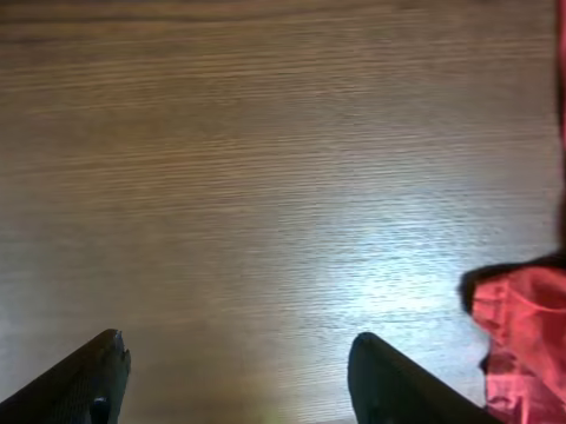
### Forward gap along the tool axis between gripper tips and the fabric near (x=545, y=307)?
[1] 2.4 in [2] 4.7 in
[2] 4.7 in

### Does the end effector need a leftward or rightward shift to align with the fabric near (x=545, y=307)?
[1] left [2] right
[2] right

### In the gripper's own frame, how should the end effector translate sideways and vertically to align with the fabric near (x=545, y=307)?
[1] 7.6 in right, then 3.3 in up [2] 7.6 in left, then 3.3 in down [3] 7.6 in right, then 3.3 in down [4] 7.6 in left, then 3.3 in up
[3] 7.6 in right, then 3.3 in down

